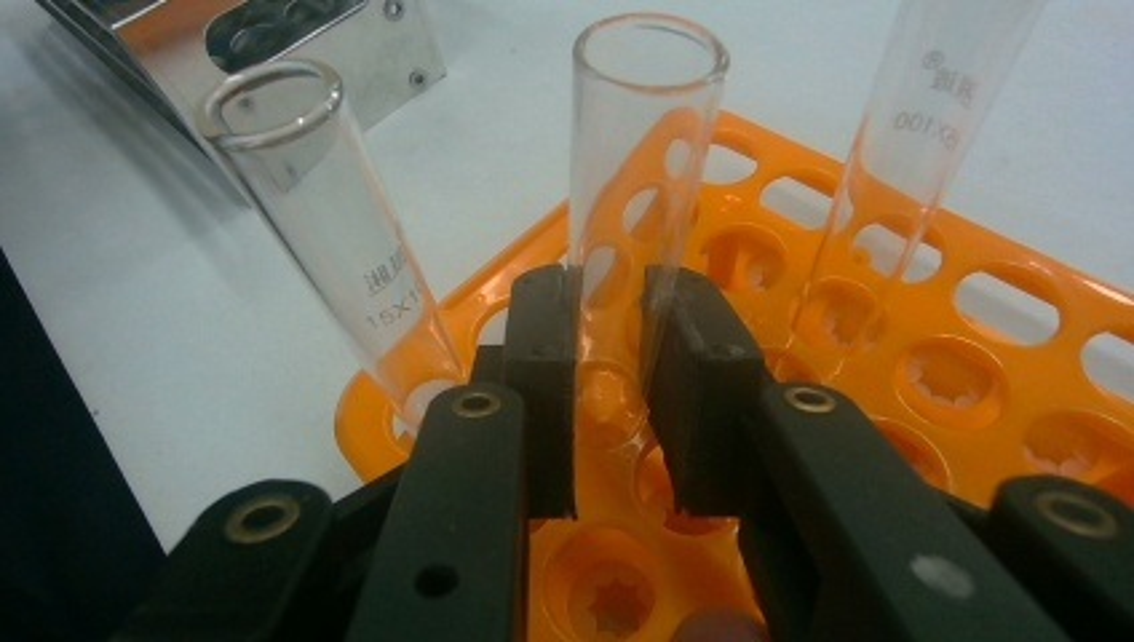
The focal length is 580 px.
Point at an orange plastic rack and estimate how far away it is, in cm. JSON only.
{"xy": [985, 402], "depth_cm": 10.3}
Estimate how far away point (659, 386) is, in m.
0.088
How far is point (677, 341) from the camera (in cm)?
8.1
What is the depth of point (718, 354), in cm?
7.5
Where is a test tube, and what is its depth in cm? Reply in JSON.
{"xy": [958, 38], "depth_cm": 6.8}
